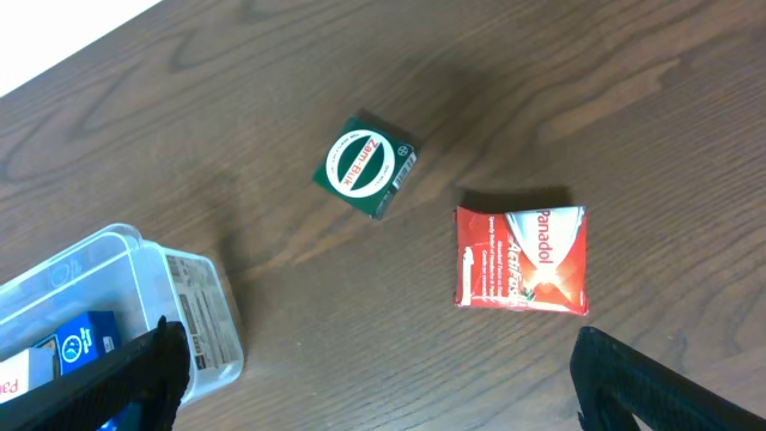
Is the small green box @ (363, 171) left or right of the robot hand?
left

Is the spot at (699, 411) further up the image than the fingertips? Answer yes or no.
no

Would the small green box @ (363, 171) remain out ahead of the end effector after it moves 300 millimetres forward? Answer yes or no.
no

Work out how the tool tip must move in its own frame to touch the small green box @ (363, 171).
left: 14 millimetres, then down: 25 millimetres, then forward: 218 millimetres

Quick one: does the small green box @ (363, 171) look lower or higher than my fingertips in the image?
higher

